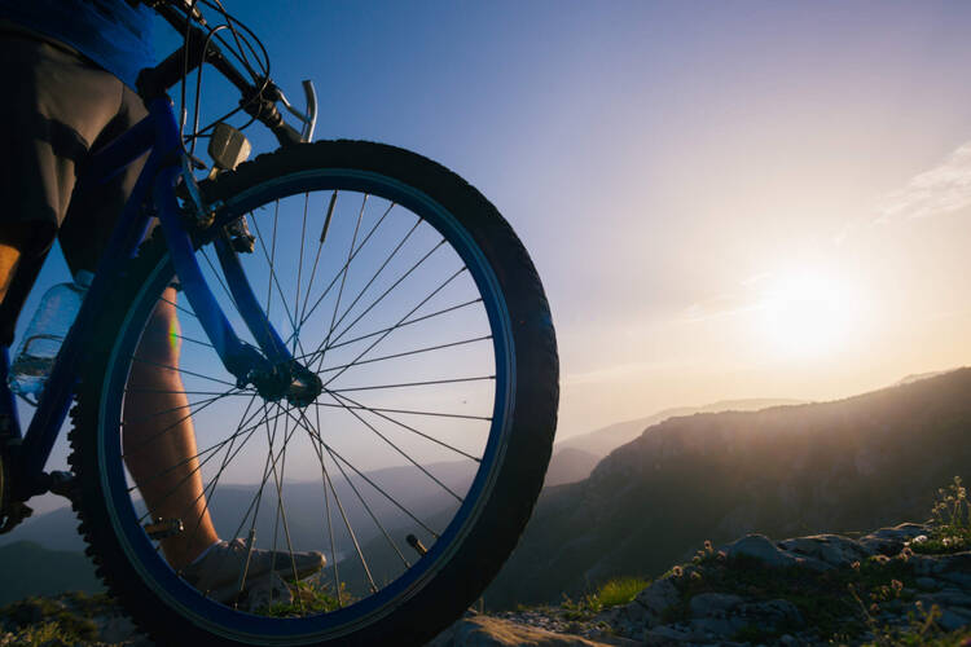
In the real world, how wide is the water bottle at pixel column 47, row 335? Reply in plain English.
The water bottle at pixel column 47, row 335: about 6.0 cm.

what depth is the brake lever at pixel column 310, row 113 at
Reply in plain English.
Maybe 71.4 cm.

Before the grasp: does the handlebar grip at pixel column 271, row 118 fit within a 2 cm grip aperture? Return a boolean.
False

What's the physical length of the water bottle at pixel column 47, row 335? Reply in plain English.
21.2 cm end to end.

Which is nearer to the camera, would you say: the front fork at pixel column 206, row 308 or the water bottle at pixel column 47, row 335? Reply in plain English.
The front fork is the nearer one.

